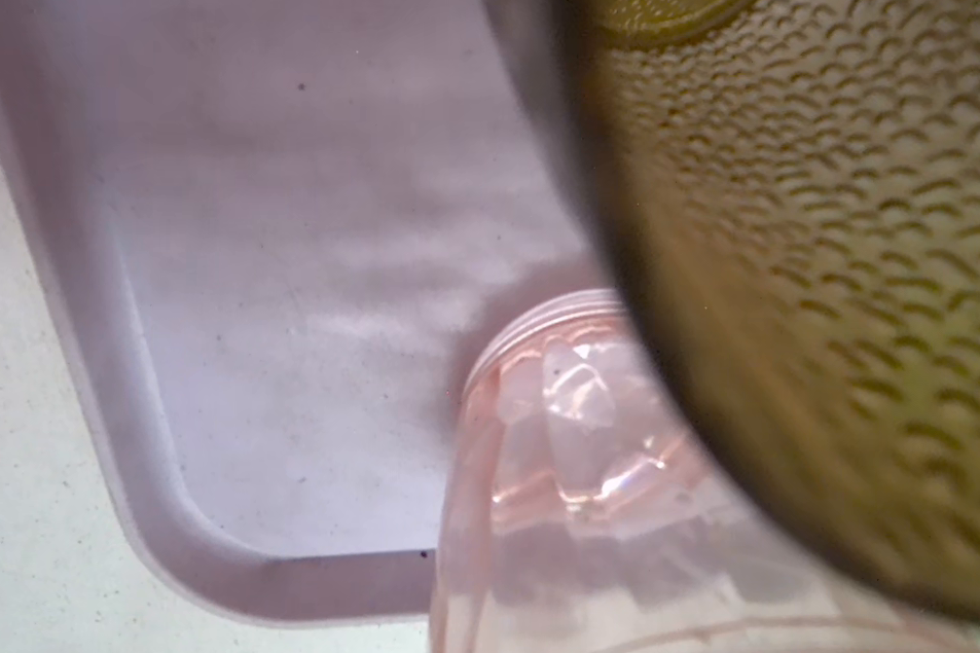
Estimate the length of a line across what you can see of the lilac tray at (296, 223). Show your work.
True size ≈ 8.5 cm
Edge pixels: (25, 224), (505, 80)
Apparent size = √((505 - 25)² + (224 - 80)²) = 501 px
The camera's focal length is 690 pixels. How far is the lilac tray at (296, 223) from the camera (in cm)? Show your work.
Distance from the camera = focal length · true size / apparent size = 690 · 8.5 / 501 = 11.7 cm
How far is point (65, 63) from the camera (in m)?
0.11
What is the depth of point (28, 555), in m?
0.16
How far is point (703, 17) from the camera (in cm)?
10.8
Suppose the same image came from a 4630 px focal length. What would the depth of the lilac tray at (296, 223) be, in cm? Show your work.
Distance from the camera = focal length · true size / apparent size = 4630 · 8.5 / 501 = 78.6 cm
